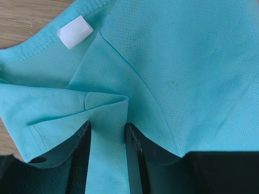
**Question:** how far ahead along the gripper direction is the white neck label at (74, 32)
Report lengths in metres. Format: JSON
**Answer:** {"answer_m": 0.044}

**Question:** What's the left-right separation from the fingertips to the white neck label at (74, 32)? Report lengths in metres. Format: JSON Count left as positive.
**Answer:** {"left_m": 0.024}

